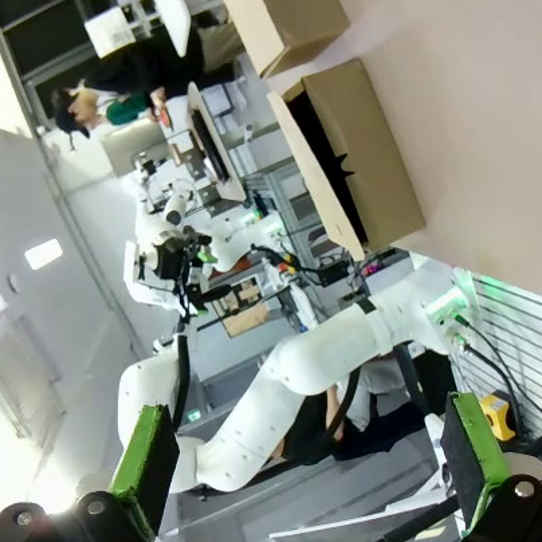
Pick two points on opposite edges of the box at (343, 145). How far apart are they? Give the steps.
Physical size ≈ 23.6 cm
Edge pixels: (313, 76), (387, 245)
Size in the image = √((387 - 313)² + (245 - 76)²) = 184 px
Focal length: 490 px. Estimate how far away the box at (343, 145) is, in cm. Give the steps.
Distance = focal length · physical size / size in the image = 490 · 23.6 / 184 = 62.8 cm
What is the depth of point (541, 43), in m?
0.29
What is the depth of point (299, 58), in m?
0.65
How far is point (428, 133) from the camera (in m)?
0.52
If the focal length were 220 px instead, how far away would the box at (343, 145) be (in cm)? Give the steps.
Distance = focal length · physical size / size in the image = 220 · 23.6 / 184 = 28.2 cm
